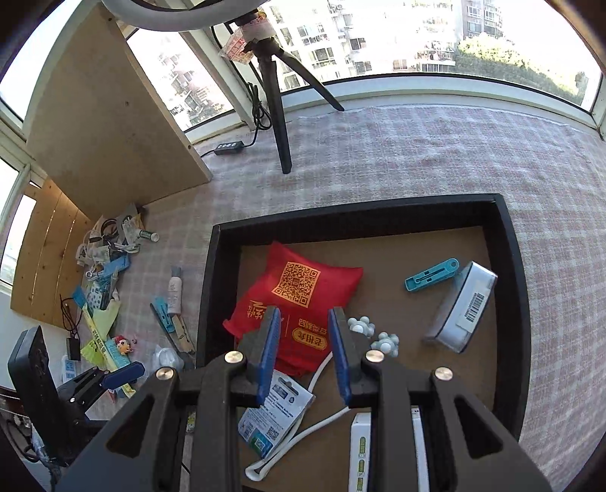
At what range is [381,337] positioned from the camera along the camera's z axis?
167 millimetres

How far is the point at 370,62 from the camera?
0.291 m

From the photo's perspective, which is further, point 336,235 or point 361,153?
point 361,153

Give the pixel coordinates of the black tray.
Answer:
(508, 288)

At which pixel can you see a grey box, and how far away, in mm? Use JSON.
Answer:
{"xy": [462, 310], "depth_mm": 129}

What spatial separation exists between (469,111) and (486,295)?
1.060ft

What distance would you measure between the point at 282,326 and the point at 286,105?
367 millimetres

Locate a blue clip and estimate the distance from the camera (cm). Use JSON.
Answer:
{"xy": [432, 280], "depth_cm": 18.7}

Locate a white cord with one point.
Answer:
[303,435]

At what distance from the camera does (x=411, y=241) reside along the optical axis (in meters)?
0.225

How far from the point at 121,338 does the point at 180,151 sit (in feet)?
1.146

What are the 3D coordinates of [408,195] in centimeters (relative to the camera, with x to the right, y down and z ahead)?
(12.1, -6.6, 24.6)

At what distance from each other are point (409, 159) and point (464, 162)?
77 mm

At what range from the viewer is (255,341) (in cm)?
8.9

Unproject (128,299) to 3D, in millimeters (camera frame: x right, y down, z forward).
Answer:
(-337, 91, 349)

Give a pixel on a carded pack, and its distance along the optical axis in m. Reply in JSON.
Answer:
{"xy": [273, 413], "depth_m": 0.191}

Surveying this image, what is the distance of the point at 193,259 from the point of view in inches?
12.47

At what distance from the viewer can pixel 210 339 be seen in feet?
0.713

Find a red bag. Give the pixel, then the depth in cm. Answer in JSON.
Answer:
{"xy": [299, 291], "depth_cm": 19.6}

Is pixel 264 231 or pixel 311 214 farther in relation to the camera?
pixel 264 231

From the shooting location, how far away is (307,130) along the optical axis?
1.097ft

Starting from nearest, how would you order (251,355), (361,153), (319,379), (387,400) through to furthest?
(387,400)
(251,355)
(319,379)
(361,153)

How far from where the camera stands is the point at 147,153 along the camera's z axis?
310 millimetres
